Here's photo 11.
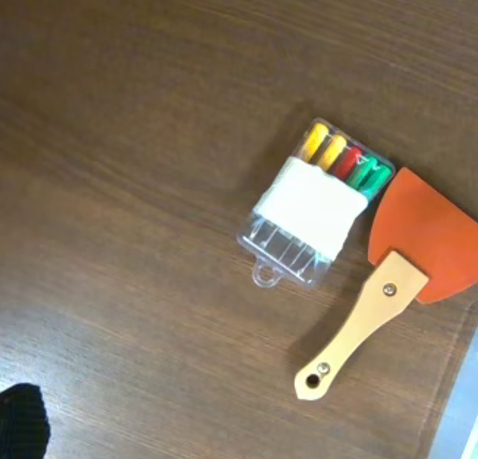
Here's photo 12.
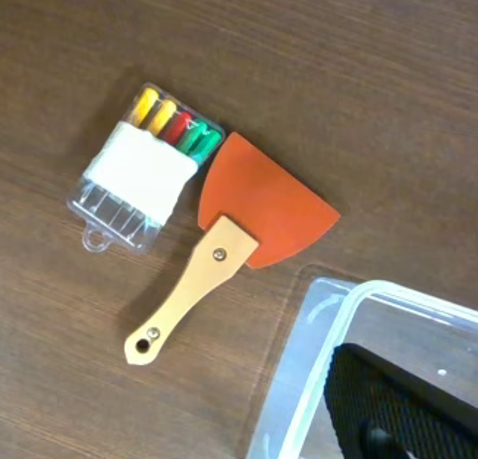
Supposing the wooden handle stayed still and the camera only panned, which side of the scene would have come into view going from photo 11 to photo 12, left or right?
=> Right.
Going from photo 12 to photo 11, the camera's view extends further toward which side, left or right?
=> Left.
